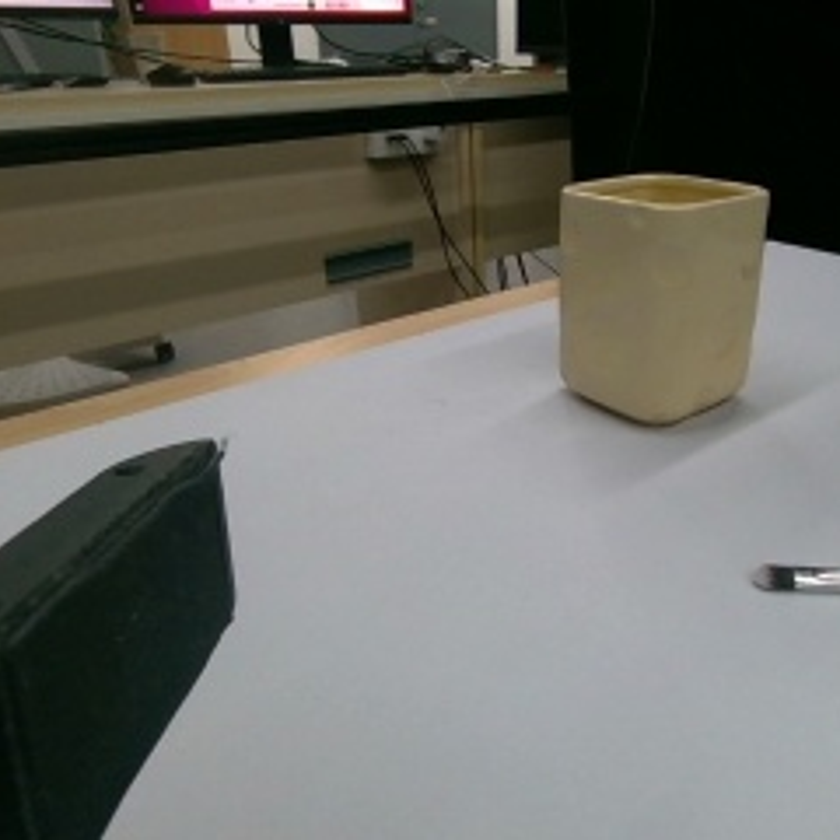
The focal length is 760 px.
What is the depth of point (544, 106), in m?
1.415
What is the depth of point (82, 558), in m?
0.066
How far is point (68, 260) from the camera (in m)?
1.292
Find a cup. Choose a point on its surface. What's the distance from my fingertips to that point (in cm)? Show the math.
Where the fingertips would meet: pixel (577, 470), depth ≈ 11.4 cm
Cup: pixel (663, 232), depth ≈ 33.1 cm
Forward = object depth − fingertip depth = 33.1 − 11.4 = 21.7 cm
Right of the fingertips ≈ 5.6 cm
Down from the fingertips ≈ -8.9 cm
Straight-line distance = √(forward² + right² + down²) = √(21.7² + 5.6² + (-8.9)²) = 24.1 cm
